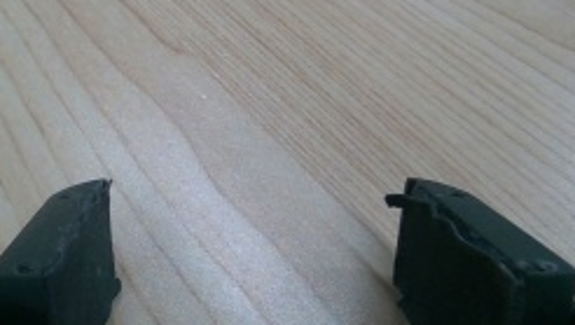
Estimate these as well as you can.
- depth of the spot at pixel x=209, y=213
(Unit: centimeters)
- 11.3 cm
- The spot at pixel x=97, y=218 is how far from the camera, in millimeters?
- 73 mm
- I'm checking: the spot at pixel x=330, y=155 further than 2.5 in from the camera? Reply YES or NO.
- YES
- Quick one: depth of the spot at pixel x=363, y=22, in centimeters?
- 15.4 cm
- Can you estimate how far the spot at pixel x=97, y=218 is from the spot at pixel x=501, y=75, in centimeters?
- 11.7 cm
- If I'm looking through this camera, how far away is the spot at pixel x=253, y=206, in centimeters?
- 11.6 cm
